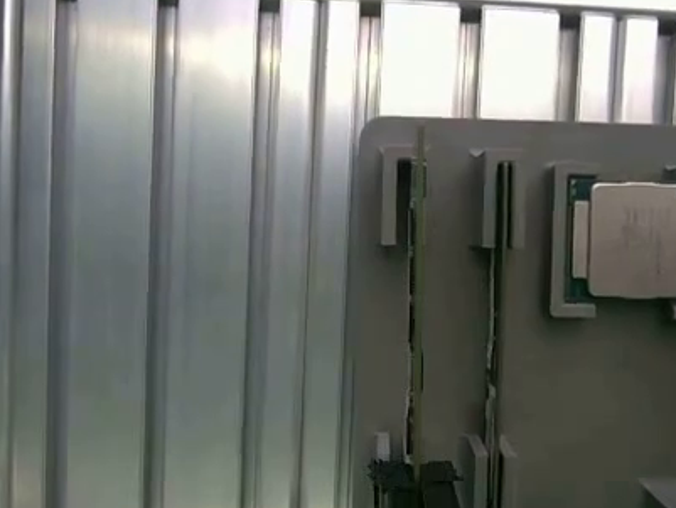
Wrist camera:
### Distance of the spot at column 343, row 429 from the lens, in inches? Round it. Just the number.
11

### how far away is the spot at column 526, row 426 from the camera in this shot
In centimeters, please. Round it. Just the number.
26

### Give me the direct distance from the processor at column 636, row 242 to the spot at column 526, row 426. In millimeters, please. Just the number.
83

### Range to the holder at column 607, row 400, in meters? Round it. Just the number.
0.25

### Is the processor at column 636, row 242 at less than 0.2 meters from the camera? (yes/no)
no

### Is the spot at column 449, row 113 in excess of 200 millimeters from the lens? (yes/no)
yes

